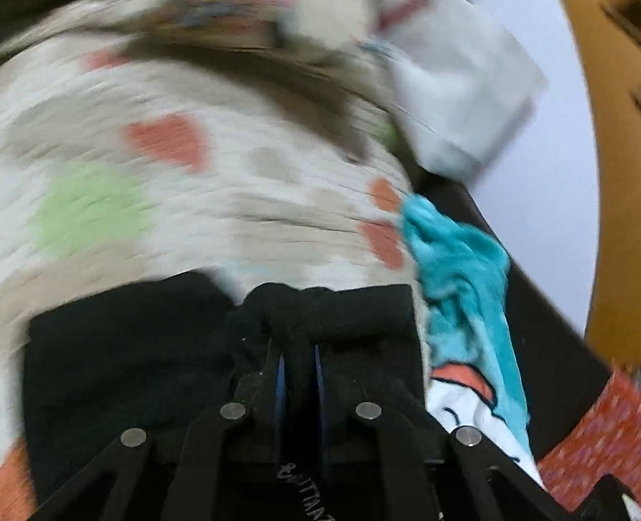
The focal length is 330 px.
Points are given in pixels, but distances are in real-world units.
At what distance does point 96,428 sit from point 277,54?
0.398 m

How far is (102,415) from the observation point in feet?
0.432

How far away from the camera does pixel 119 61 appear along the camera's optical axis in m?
0.242

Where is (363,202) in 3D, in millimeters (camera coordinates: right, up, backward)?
(64, 85, -472)

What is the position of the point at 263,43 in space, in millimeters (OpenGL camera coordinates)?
(-60, 246, -304)

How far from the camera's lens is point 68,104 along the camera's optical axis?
0.199 metres

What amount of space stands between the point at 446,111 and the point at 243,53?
36.8 centimetres

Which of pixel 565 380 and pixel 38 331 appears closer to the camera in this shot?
pixel 38 331

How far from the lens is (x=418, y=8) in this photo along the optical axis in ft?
1.422

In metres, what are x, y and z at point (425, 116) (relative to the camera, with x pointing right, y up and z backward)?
(0.198, 0.267, -0.540)

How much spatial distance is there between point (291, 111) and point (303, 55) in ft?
0.321

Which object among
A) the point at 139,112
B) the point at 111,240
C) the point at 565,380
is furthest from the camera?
the point at 565,380

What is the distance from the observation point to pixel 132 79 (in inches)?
9.87

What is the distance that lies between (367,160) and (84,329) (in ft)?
1.617

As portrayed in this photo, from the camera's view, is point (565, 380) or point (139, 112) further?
point (565, 380)

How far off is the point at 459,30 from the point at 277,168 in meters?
0.426

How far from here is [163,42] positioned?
27.7 centimetres

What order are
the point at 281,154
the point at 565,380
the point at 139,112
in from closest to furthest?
1. the point at 139,112
2. the point at 281,154
3. the point at 565,380

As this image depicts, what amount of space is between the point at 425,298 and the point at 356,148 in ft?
0.881

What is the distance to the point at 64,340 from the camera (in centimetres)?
14.1

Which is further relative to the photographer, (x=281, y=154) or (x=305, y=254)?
(x=281, y=154)

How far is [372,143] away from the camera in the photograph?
0.563 m

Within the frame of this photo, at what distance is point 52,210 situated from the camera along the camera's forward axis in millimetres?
171
